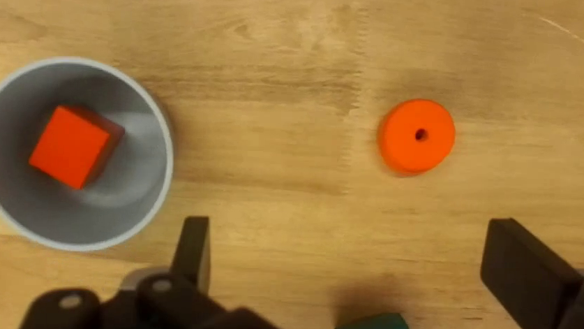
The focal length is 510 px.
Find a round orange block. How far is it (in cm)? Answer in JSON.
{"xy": [418, 145], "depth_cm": 26.5}
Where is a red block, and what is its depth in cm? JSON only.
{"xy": [70, 145], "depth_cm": 24.4}
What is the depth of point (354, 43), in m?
0.28
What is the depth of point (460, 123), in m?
0.28
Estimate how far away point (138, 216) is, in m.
0.24
